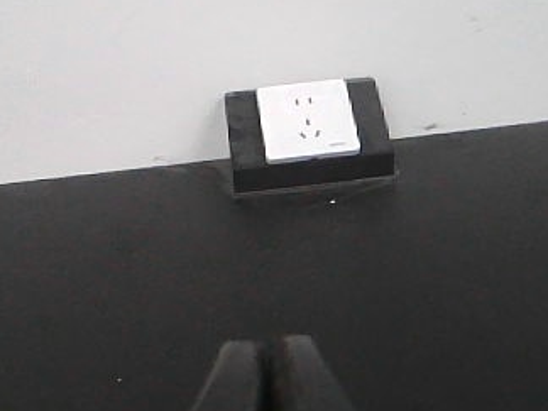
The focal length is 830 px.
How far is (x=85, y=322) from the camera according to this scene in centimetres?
57.0

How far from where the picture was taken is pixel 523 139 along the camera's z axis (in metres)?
0.802

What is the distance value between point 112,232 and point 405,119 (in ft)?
1.050

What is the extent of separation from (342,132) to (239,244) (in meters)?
0.166

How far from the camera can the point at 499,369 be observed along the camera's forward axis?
48.7 cm

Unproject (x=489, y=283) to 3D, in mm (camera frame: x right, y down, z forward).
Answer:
(148, 53, 573)

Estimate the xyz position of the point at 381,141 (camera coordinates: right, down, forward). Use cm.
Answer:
(9.8, -5.9, 75.1)

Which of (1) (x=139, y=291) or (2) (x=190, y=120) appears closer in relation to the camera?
(1) (x=139, y=291)

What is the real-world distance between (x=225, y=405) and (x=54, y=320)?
0.506 meters

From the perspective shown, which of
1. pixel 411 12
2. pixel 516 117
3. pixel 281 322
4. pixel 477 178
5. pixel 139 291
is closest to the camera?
pixel 281 322

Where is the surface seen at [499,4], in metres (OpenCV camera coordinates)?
(0.214, -0.191, 0.786)

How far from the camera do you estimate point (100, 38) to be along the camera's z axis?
0.763 m

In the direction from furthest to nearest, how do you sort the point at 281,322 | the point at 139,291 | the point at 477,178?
the point at 477,178, the point at 139,291, the point at 281,322

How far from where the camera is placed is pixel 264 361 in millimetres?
110

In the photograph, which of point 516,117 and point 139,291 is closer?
point 139,291

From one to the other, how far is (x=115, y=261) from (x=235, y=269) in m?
0.099

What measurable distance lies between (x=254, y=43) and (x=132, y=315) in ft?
1.049

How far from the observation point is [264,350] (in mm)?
116

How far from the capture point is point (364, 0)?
773mm

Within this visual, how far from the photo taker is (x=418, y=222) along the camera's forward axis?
664 millimetres

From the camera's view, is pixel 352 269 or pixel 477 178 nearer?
pixel 352 269

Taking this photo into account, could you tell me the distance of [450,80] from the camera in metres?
0.815

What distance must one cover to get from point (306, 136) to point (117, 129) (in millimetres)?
190
